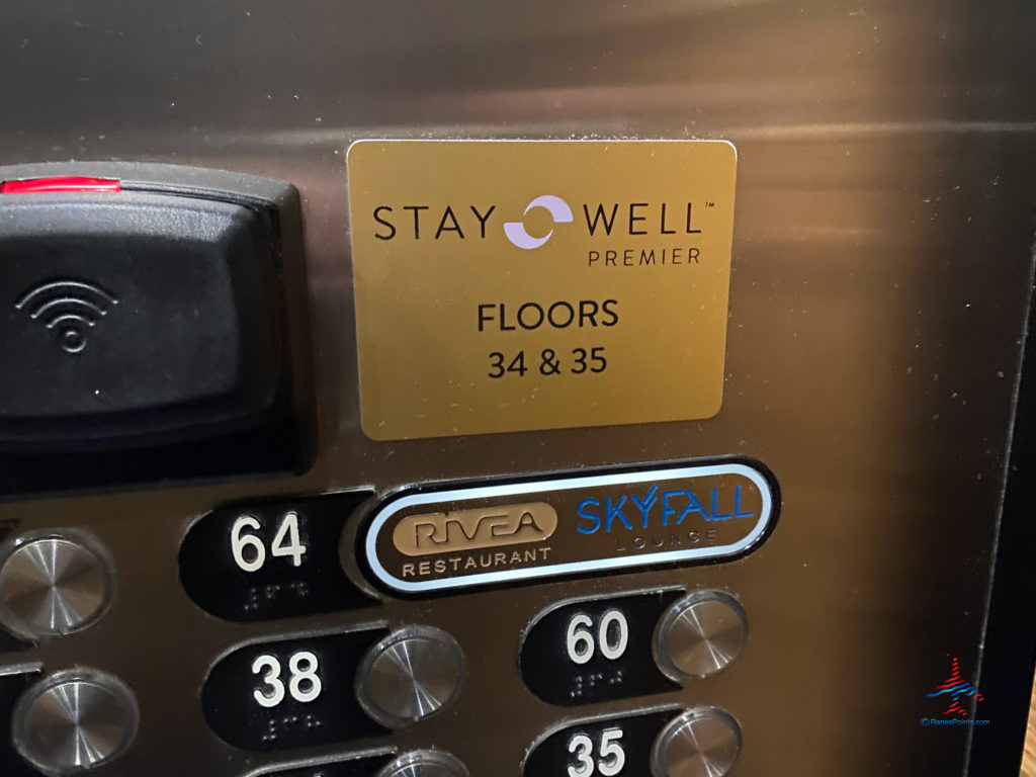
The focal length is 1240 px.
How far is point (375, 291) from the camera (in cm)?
33.4
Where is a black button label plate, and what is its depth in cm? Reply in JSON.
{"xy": [271, 559], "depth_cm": 34.6}
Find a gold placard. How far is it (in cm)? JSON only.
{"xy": [537, 283], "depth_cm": 34.3}
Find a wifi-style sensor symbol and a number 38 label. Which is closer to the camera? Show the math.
Wifi-style sensor symbol: at (68, 309), depth ≈ 30.1 cm
Number 38 label: at (290, 693), depth ≈ 35.7 cm
Compare the depths: 30.1 < 35.7
Closer to the camera: wifi-style sensor symbol
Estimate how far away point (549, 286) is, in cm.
34.4
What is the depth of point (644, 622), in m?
0.379
